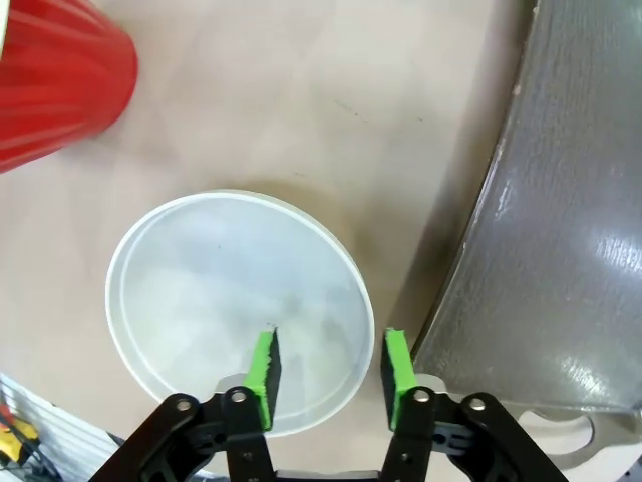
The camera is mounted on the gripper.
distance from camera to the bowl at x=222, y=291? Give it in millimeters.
172 mm
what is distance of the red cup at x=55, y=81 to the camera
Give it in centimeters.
8.7 cm
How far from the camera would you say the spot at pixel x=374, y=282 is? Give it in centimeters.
17.9 cm
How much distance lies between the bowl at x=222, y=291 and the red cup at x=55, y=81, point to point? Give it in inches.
4.7 in
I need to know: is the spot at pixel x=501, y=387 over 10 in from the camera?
no
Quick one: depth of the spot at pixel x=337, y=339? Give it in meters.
0.156 m
